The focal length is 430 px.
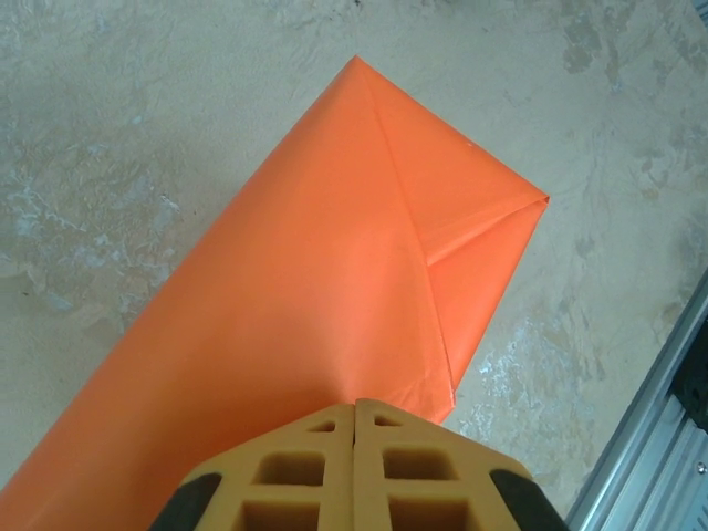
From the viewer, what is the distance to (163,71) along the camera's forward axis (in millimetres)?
232

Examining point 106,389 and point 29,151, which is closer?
point 106,389

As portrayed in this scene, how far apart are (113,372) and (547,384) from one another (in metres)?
0.308

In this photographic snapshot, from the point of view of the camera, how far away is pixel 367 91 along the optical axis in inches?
4.28

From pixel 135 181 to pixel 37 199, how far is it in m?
0.044

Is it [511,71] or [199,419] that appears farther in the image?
[511,71]

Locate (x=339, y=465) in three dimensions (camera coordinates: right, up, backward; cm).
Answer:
(-0.2, -3.1, -6.6)

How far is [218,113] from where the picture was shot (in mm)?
242

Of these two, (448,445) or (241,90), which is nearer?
(448,445)

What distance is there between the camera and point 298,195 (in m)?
0.096

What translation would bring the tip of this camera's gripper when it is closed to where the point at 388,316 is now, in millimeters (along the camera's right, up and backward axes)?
(8, 22, -3)

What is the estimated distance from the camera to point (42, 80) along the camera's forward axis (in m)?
0.209

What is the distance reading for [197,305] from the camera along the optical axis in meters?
0.087

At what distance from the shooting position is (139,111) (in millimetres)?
225

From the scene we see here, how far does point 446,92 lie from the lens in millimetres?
307

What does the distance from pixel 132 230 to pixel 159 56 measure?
9.7 centimetres

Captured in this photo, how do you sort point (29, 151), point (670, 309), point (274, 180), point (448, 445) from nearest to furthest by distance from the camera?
point (448, 445)
point (274, 180)
point (29, 151)
point (670, 309)

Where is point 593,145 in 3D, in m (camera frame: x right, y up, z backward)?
(0.208, 0.100, -0.364)

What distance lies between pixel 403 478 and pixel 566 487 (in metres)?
0.311

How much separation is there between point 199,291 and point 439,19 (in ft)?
1.001

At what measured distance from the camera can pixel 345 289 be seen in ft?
0.311

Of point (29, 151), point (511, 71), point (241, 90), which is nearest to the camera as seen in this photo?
point (29, 151)

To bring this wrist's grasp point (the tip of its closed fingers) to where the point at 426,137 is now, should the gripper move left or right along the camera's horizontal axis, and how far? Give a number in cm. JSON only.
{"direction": "right", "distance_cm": 1.9}

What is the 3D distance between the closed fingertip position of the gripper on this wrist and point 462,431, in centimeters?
21.8

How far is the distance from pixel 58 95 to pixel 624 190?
0.419 metres

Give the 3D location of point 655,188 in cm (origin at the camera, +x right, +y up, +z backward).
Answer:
(28.1, 6.8, -39.2)

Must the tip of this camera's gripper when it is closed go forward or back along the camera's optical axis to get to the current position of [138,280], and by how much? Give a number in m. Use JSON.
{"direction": "forward", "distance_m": 0.123}
